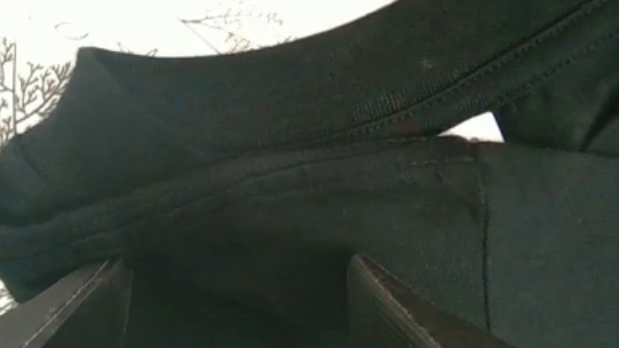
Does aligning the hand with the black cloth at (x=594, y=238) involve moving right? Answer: Yes.
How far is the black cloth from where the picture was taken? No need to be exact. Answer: Maybe 0.15 m.
